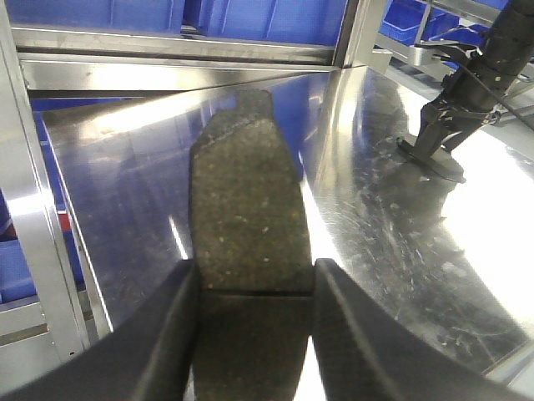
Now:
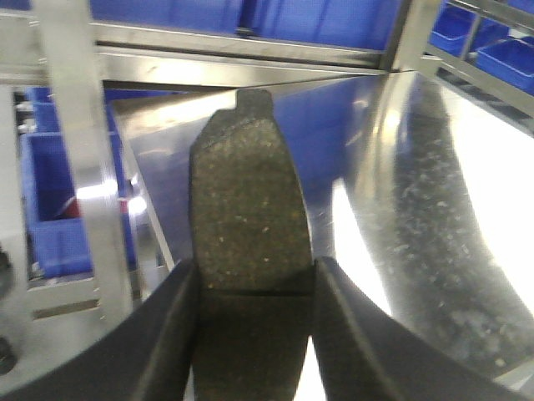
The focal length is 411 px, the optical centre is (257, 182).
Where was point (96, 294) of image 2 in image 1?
[44, 318]
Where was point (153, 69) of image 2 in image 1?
[88, 76]
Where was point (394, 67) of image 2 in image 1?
[345, 62]
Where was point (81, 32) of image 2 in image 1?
[3, 38]
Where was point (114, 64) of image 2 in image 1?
[42, 72]
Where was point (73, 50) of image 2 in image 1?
out of view
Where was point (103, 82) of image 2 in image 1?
[29, 92]
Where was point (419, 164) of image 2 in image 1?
[371, 164]
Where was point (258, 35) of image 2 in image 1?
[203, 34]
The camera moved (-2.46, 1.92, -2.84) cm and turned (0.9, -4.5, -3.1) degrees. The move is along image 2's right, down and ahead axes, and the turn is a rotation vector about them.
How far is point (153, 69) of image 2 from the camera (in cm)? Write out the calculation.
Match in image 1: (88, 76)
Lens distortion: small
Without the rotation = (88, 76) rotated by (-0.9, 4.5, 3.1) degrees = (131, 78)
Parallax in x = 131 - 153 = -22 px
Pixels from centre = 131 - 257 = -126 px
Depth = (focal length * move right - pixels from centre * move ahead) / parallax = (411 * (-2.46) - (-126) * (-2.84)) / (-22) = (-1011.06 - 357.84) / (-22) = -1368.9 / (-22) = 62.2 cm
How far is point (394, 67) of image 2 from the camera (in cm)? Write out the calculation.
Match in image 1: (345, 62)
Lens distortion: small
Without the rotation = (345, 62) rotated by (-0.9, 4.5, 3.1) degrees = (385, 72)
Parallax in x = 385 - 394 = -9 px, too small to triangulate
Estimated depth ≈ 84.1 cm
